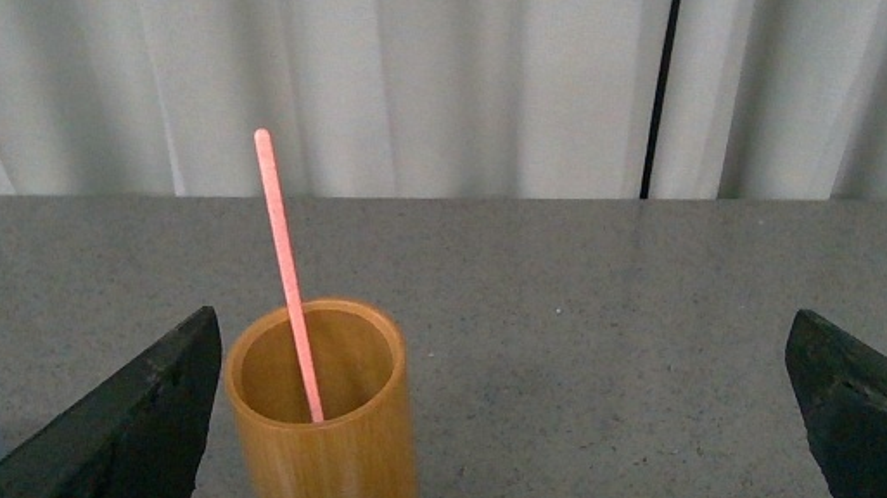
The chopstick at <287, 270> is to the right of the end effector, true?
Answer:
no
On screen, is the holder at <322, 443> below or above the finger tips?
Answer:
The holder at <322, 443> appears below the finger tips in the picture.
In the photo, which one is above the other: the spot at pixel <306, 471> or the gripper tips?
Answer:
The gripper tips appear above the spot at pixel <306, 471> in the photo.
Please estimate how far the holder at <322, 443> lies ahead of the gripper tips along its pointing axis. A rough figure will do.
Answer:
Around 11 centimetres to go.
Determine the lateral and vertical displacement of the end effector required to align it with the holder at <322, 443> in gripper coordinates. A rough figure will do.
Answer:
In gripper coordinates, pointing the fingers straight at the holder at <322, 443> calls for a shift of 5 centimetres to the left and 16 centimetres down.
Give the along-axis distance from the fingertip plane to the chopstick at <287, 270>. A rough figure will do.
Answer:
The chopstick at <287, 270>: 17 centimetres.
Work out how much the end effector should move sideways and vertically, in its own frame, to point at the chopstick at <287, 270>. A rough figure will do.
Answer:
The gripper should go 8 centimetres to the left and 13 centimetres down.
